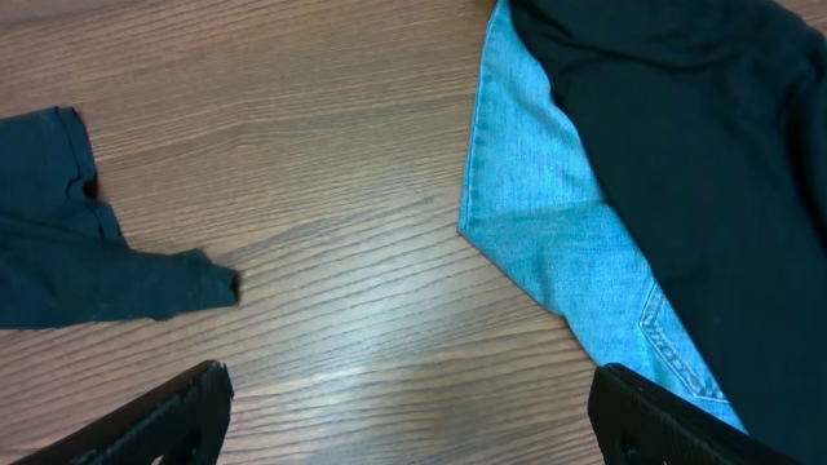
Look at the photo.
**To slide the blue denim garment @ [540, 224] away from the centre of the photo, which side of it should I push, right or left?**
Left

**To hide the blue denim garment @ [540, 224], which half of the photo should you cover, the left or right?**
Right

